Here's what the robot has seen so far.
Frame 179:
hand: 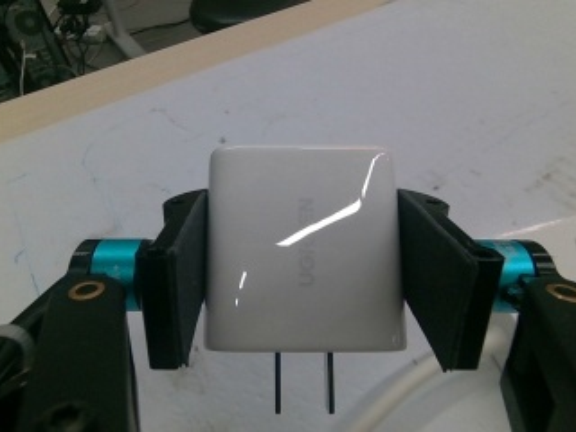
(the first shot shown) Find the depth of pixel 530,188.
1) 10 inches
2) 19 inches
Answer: 1) 10 inches
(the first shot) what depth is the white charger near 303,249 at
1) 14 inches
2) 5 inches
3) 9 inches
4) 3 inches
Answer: 4) 3 inches
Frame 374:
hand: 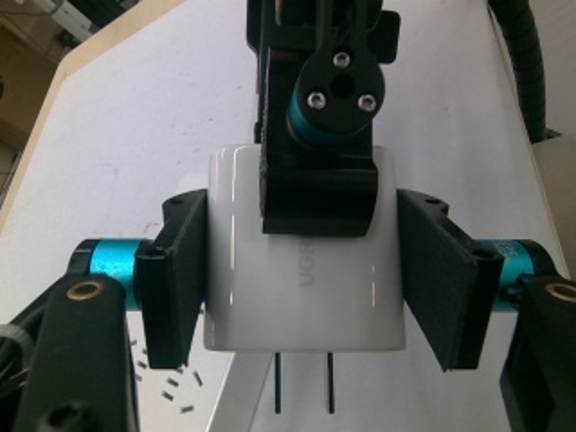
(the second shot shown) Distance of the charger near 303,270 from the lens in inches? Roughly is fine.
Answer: 3 inches.
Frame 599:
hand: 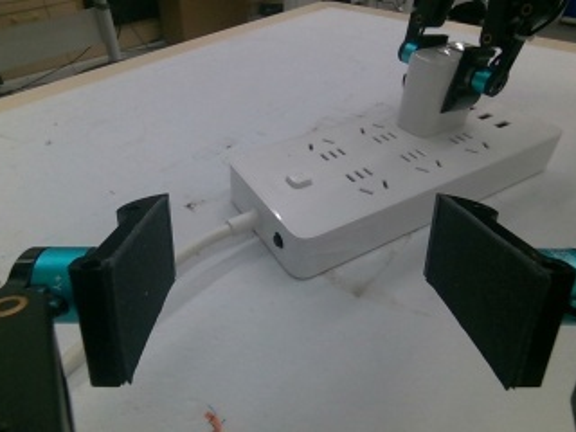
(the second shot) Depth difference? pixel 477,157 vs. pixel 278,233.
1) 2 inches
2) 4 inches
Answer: 2) 4 inches
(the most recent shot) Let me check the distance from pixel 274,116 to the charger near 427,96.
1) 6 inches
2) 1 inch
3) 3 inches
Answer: 1) 6 inches
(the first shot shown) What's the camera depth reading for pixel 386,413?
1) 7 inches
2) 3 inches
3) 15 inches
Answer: 1) 7 inches
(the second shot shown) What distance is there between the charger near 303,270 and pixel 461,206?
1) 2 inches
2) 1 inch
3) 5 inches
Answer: 3) 5 inches
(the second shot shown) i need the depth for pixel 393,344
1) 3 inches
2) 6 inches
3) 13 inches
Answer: 1) 3 inches
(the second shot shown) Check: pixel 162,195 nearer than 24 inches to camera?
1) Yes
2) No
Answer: 1) Yes
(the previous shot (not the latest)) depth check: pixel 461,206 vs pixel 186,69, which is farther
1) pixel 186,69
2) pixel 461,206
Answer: 1) pixel 186,69
